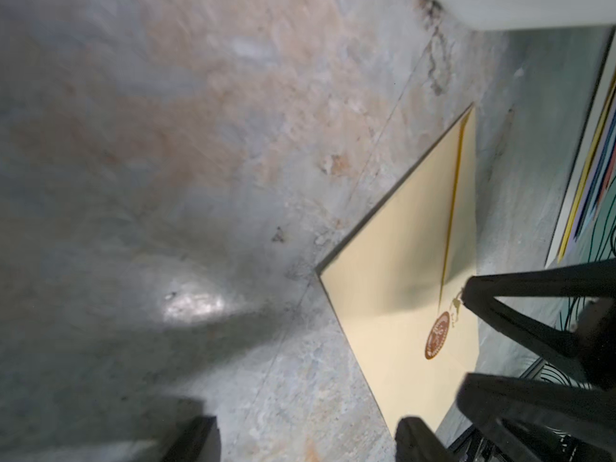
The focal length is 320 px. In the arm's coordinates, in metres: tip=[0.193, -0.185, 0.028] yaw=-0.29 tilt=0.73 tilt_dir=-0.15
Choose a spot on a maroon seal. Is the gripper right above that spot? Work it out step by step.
Maroon seal: pixel (441, 328)
Going straight down, the gripper lands at: (266, 387)
Error right in the image ≈ 0.133 m
Error up in the image ≈ -0.037 m (as if seen from straight overhead; perspective puts the point's pixel above the landing spot)
Image right, in the arm's axes = (cos(yaw), sin(yaw)) = (cos(-0.29), sin(-0.29)) = (0.958, -0.286)
Image up, in the arm's axes = (-sin(yaw), cos(yaw)) = (0.286, 0.958)
Move = error right × image right + error up × image up = 0.133 × (0.958, -0.286) + (-0.037) × (0.286, 0.958) = (0.117, -0.073) m
Goal = tip + move = (0.193, -0.185) + (0.117, -0.073) = (0.310, -0.258) m
Length of the move = √(0.117² + (-0.073)²) = 0.138 m
Lined up (within 0.02 m)? 0.138 ≥ 0.02, so no
